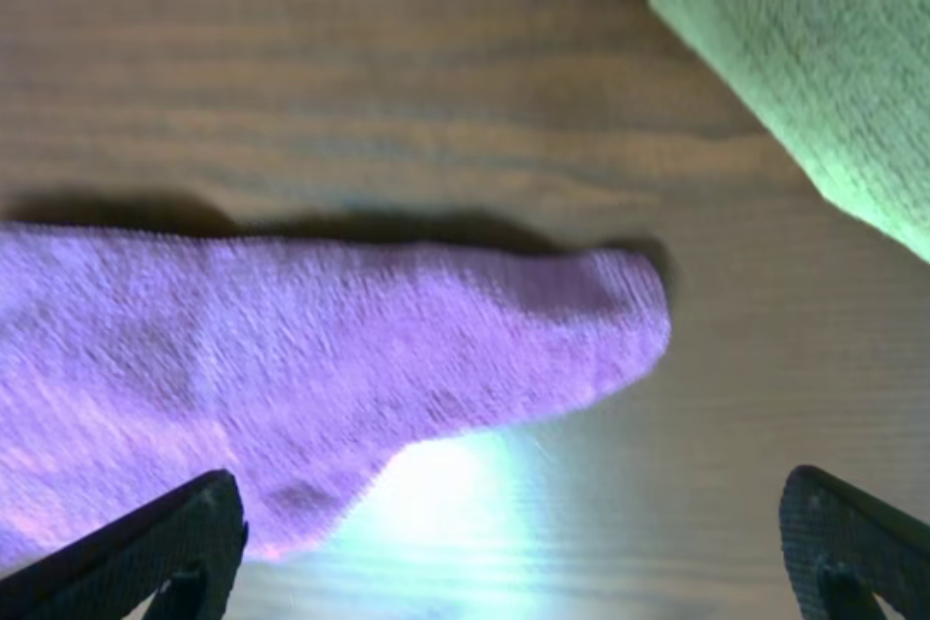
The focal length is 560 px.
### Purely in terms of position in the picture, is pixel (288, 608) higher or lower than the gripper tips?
lower

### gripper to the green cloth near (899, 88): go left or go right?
right

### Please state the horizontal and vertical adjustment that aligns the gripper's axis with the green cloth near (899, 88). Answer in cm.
right by 11.5 cm / up by 6.2 cm

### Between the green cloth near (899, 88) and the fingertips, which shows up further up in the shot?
the green cloth near (899, 88)

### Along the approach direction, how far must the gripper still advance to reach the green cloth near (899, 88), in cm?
10.2 cm

